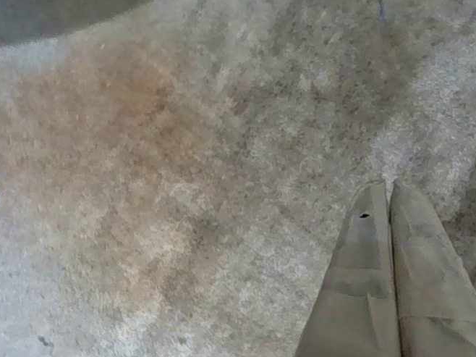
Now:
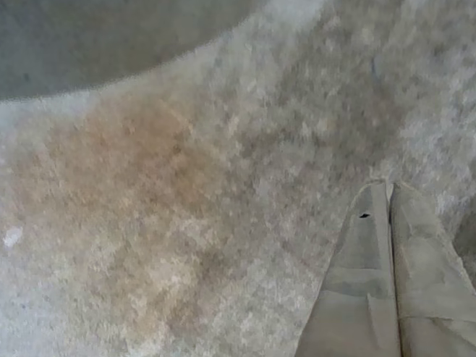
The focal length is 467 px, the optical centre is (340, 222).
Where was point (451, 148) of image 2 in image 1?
[468, 103]
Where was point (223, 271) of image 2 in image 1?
[217, 239]
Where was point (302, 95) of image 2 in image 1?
[299, 43]
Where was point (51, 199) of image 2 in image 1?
[27, 162]
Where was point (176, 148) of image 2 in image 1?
[160, 104]
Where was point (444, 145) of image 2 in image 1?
[461, 99]
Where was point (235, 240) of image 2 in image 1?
[229, 206]
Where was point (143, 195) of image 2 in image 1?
[127, 157]
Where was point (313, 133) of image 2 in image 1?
[313, 87]
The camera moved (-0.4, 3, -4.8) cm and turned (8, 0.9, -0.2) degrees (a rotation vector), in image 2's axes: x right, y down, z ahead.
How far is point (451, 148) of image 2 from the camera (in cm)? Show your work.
Same point in image 1: (468, 103)
Lens distortion: small
With the camera's turn undone = (468, 103) rotated by (-8, -0.9, 0.2) degrees = (457, 171)
Parallax in y = 171 − 148 = 23 px
Pixels from centre = 171 − 222 = -51 px
Depth = (focal length × move down − pixels from centre × move ahead) / parallax = (467 × 3 − (-51) × (-4.8)) / 23 = (1401 − 244.8) / 23 = 1156.2 / 23 = 50.3 cm
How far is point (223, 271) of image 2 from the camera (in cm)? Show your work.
Same point in image 1: (217, 239)
Lens distortion: small
With the camera's turn undone = (217, 239) rotated by (-8, -0.9, 0.2) degrees = (207, 305)
Parallax in y = 305 − 271 = 34 px
Pixels from centre = 305 − 222 = 83 px
Depth = (focal length × move down − pixels from centre × move ahead) / parallax = (467 × 3 − 83 × (-4.8)) / 34 = (1401 − (-398.4)) / 34 = 1799.4 / 34 = 52.9 cm
